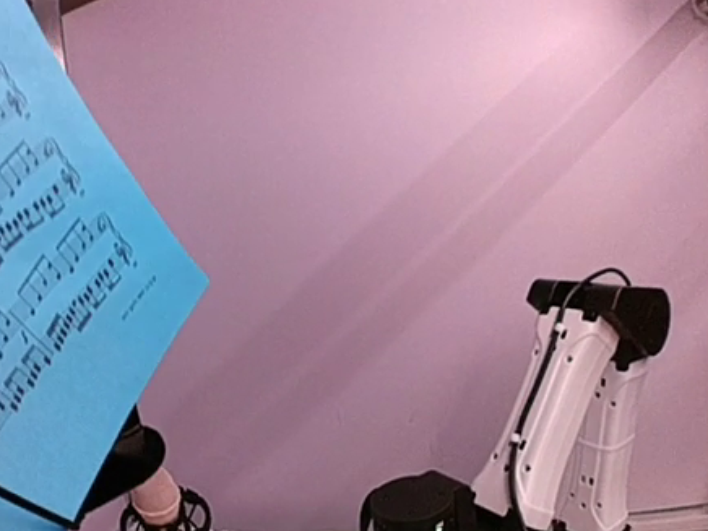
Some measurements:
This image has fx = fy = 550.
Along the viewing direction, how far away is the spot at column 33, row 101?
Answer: 18.9 cm
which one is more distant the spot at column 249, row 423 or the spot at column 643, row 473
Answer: the spot at column 249, row 423
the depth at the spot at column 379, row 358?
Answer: 78.0 cm
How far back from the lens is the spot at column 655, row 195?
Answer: 64.9 cm
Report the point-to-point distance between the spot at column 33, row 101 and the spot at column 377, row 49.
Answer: 59.0 cm
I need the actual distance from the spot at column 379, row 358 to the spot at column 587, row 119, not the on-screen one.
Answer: 43.4 cm
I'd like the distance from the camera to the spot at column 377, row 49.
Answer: 71.1 cm
